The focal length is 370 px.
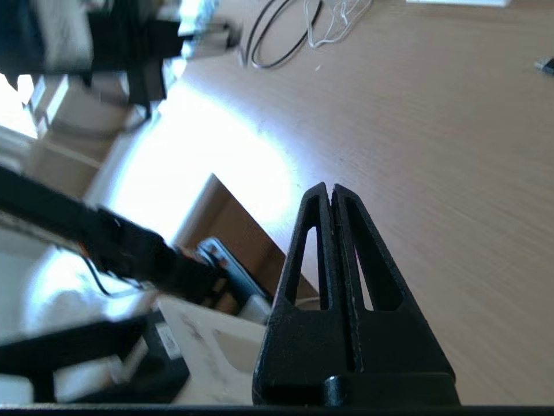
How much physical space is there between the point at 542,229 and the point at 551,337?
0.310ft

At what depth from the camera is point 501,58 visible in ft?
1.34

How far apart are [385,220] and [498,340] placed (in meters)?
0.18

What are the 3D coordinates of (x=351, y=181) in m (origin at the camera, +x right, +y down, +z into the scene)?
(0.107, -0.038, 0.527)

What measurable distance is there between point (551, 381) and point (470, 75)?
1.093 ft

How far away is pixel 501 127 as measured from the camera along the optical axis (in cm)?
38.2

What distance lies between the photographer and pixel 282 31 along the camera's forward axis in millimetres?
840

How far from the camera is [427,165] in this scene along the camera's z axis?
1.430 feet

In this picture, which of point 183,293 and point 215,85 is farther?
point 215,85

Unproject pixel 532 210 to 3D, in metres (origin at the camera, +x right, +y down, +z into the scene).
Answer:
(0.243, 0.002, 0.335)

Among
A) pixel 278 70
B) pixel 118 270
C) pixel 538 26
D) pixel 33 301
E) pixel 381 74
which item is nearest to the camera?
pixel 538 26

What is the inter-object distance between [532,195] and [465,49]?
0.21m

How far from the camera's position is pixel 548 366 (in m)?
0.29

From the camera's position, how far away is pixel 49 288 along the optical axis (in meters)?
1.88

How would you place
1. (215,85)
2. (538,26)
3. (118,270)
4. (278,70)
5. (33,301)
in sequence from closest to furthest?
1. (538,26)
2. (118,270)
3. (278,70)
4. (215,85)
5. (33,301)

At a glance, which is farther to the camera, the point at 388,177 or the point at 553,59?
the point at 388,177

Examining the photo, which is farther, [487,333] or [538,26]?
[538,26]

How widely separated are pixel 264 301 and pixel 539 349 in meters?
0.39

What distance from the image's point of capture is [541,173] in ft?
1.11

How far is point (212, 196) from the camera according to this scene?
914 mm

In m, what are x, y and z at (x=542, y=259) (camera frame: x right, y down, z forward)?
(0.239, 0.046, 0.316)

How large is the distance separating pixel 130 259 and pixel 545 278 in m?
0.57

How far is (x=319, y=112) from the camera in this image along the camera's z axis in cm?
63.4
